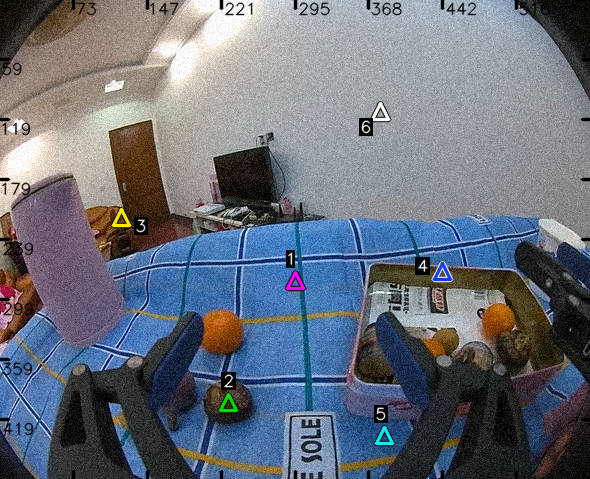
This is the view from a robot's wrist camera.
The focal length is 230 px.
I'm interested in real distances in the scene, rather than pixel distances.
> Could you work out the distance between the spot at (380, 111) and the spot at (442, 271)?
46.7 inches
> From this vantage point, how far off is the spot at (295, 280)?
10.7 inches
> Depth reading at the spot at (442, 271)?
8.2 inches
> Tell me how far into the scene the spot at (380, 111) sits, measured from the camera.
39.7 inches
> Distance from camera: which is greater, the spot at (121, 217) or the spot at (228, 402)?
the spot at (121, 217)
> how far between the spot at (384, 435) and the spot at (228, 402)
4.6 inches
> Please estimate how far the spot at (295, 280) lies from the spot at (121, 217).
146.1 inches
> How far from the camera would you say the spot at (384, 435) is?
4.3 inches
